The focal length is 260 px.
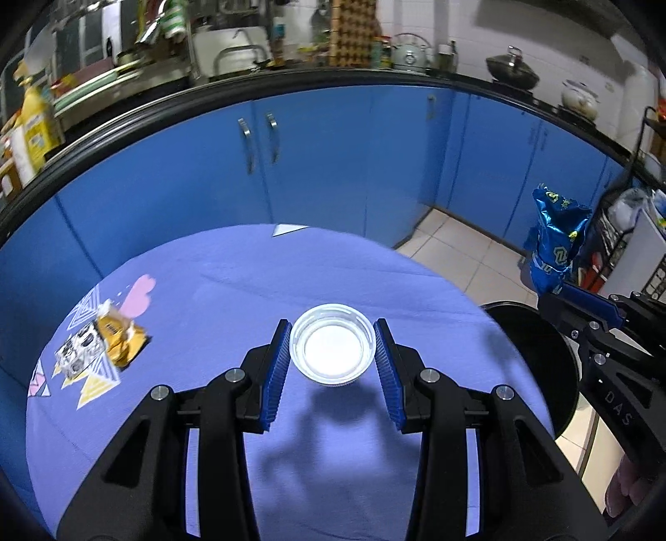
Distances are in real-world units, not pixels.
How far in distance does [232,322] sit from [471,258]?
4.082 ft

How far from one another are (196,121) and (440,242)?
4.005 feet

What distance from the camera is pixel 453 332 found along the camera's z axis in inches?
8.42

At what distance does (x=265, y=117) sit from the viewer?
0.426 m

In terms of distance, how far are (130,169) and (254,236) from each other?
24.3cm

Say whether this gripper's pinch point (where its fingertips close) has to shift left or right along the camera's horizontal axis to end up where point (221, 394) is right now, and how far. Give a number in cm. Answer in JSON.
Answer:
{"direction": "left", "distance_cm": 3.2}

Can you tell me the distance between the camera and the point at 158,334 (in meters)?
0.212

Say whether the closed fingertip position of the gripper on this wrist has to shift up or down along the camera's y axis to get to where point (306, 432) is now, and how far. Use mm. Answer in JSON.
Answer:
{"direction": "down", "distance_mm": 84}

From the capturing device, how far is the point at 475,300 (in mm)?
983

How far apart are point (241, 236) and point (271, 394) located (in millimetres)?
278

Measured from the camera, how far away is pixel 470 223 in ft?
4.392

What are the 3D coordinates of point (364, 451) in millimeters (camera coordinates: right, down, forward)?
(23, 129, 146)

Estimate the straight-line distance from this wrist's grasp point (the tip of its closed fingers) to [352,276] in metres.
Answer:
0.142

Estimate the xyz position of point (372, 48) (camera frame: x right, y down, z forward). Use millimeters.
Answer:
(224, -1210, 1024)

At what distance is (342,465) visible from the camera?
139 mm

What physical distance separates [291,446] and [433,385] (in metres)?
0.135

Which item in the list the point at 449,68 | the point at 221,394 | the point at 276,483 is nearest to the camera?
the point at 221,394

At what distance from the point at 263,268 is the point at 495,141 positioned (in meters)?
1.270

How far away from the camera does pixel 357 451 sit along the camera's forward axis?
14.6 centimetres

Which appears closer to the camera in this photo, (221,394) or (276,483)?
(221,394)

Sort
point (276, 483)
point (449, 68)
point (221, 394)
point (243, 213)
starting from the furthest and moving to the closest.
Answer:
point (449, 68)
point (243, 213)
point (276, 483)
point (221, 394)

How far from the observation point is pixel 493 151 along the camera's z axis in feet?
3.274

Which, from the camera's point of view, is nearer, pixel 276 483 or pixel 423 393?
pixel 423 393

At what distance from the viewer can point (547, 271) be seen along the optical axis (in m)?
0.115

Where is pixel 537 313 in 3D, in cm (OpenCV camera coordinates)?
(31.5, 7.0, 29.7)

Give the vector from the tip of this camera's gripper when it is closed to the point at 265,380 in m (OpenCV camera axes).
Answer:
(-0.021, 0.002, -0.055)

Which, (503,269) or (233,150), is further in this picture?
(503,269)
